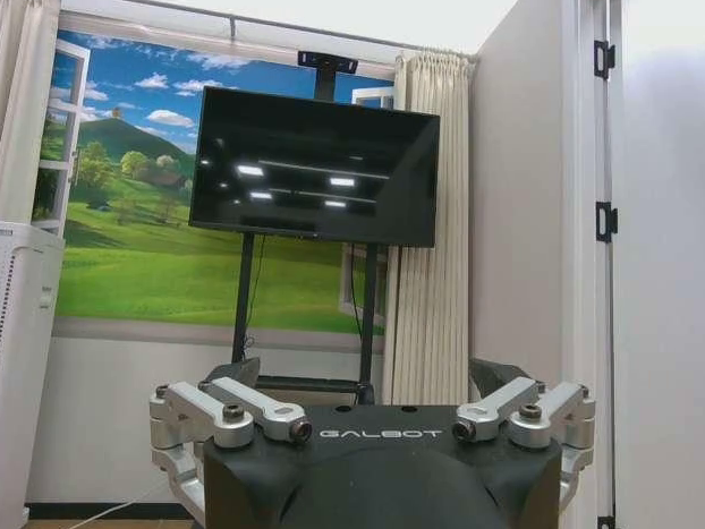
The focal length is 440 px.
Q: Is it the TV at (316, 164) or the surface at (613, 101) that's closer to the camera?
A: That would be the surface at (613, 101).
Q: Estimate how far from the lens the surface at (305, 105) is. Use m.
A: I'd say 1.741 meters.
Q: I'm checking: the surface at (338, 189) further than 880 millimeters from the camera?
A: Yes
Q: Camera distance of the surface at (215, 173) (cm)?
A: Maybe 165.9 centimeters.
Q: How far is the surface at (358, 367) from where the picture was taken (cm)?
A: Maybe 192.2 centimeters.
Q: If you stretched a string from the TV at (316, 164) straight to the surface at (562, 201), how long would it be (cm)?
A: Looks like 88.4 centimeters.
